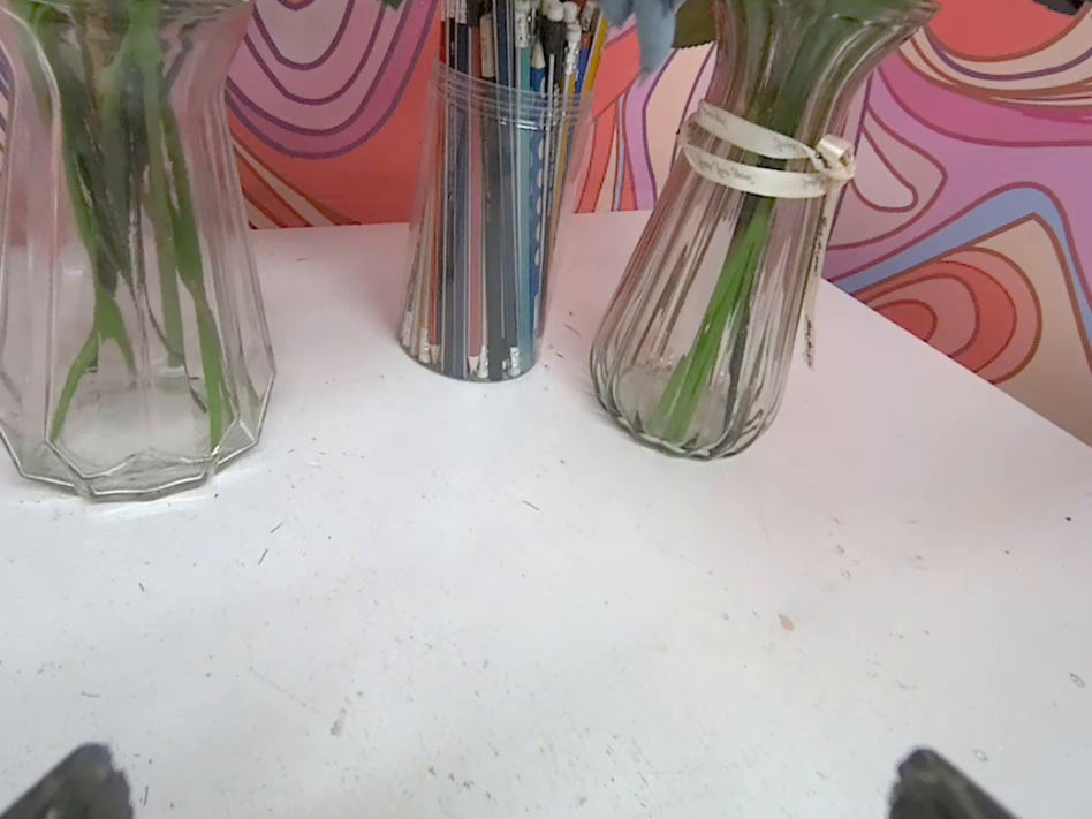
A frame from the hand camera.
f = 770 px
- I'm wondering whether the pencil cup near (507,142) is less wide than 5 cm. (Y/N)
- N
